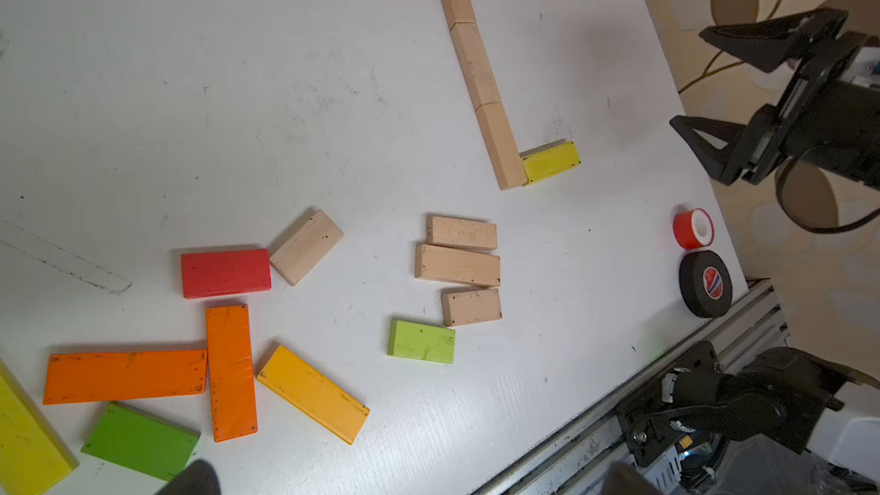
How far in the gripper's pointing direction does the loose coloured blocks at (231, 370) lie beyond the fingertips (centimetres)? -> 15.4 cm ahead.
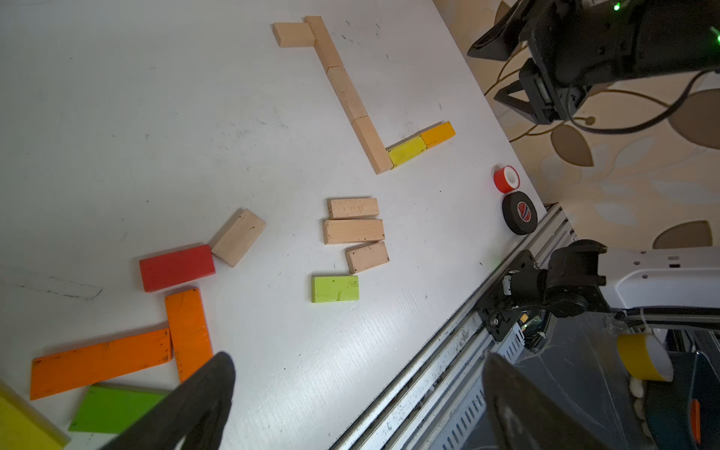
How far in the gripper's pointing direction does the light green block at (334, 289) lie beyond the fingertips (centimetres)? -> 18.3 cm ahead.
